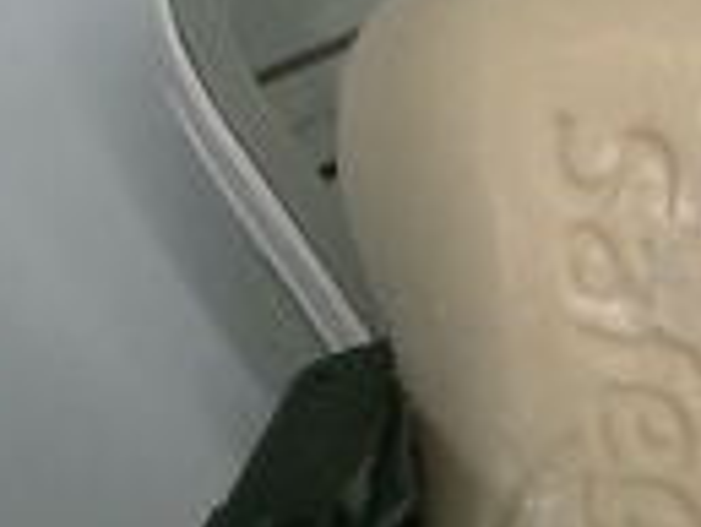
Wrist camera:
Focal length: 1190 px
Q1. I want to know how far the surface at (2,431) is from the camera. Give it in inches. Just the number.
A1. 7.9

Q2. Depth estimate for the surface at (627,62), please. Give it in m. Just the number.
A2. 0.080

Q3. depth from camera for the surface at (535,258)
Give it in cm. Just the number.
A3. 8.0

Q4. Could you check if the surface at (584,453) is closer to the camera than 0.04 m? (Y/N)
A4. N

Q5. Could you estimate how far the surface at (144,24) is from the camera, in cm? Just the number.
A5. 21.8

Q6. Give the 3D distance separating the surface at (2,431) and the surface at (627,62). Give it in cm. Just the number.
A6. 14.7

